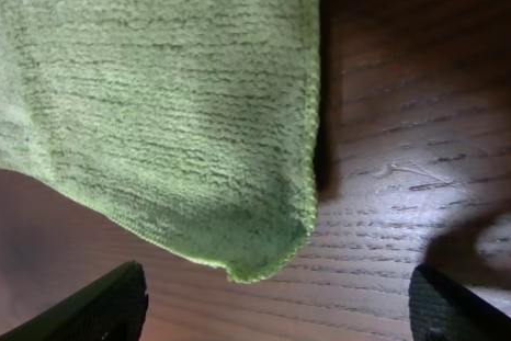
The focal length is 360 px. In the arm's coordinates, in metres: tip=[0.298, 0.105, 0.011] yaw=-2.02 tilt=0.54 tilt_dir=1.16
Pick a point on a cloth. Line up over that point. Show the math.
Cloth: at (122, 75)
Going straight down, the gripper lands at: (293, 265)
Gap right in the picture: about -0.079 m
Gap up in the picture: about 0.044 m
Picture right, in the arm's axes = (cos(yaw), sin(yaw)) = (cos(-2.02), sin(-2.02)) = (-0.434, -0.901)
Picture up, in the arm's axes = (-sin(yaw), cos(yaw)) = (0.901, -0.434)
Move = gap right * picture right + gap up * picture up = -0.079 * (-0.434, -0.901) + 0.044 * (0.901, -0.434) = (0.074, 0.052) m
Goal = tip + move = (0.298, 0.105) + (0.074, 0.052) = (0.372, 0.157) m
Distance to move = sqrt(0.074^2 + 0.052^2) = 0.090 m
Lined up already (within 0.02 m)? 0.090 >= 0.02, so no
